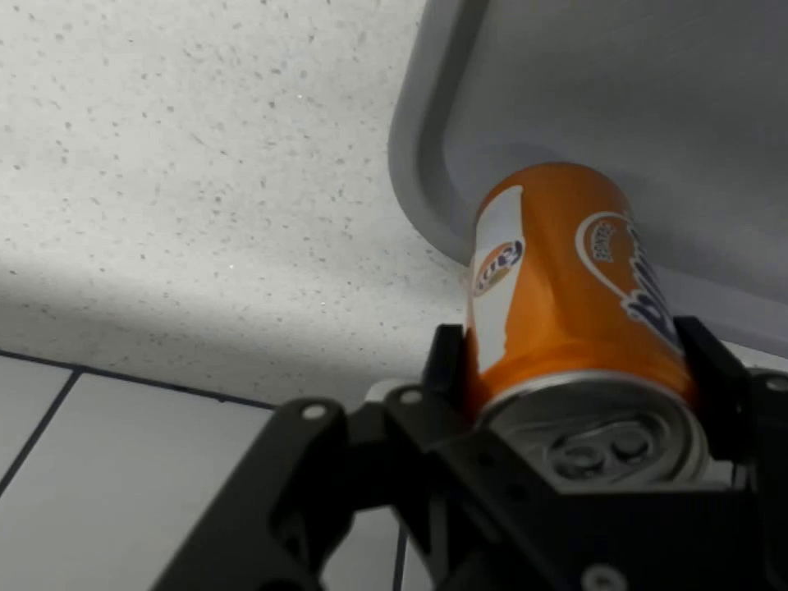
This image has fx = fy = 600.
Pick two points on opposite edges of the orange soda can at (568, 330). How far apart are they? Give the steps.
True span ≈ 5.2 cm
Edge pixels: (466, 349), (668, 312)
Span in the image = sqrt((668 - 466)^2 + (349 - 312)^2) = 205 px
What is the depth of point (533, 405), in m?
0.133
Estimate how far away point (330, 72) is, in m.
0.226
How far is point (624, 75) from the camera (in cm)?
21.9
